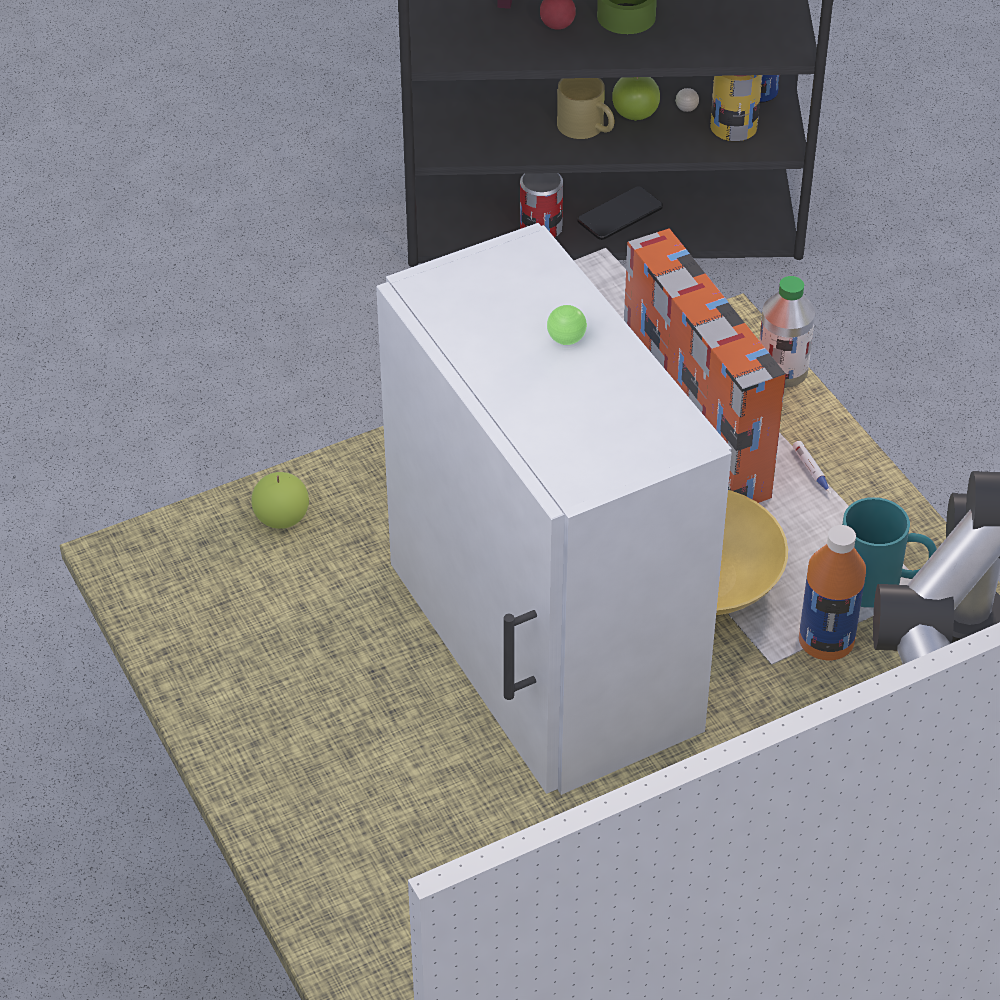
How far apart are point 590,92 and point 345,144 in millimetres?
539

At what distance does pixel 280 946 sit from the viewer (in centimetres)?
250.6

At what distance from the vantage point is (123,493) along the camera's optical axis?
3.882 meters

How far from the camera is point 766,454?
286.7 cm

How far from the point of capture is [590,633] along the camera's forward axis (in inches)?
96.86

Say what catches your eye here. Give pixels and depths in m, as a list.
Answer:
- marker (810, 464): 2.953 m
- mug (882, 542): 2.832 m

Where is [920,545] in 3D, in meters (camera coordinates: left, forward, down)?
(-0.495, 2.881, 0.054)

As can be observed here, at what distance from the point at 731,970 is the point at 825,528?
2.771 ft

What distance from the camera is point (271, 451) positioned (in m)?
3.945

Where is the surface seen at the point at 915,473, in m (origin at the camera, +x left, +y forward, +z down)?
(-0.663, 3.908, -0.042)

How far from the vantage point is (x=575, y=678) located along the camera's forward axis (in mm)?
2501

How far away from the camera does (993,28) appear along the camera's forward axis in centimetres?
471.9

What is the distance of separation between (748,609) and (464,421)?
20.87 inches

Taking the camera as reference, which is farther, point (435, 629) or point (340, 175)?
point (340, 175)

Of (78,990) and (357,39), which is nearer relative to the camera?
(78,990)

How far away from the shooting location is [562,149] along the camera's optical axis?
413.3cm

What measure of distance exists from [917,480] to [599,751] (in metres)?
1.430

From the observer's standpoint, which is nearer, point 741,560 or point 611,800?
point 611,800
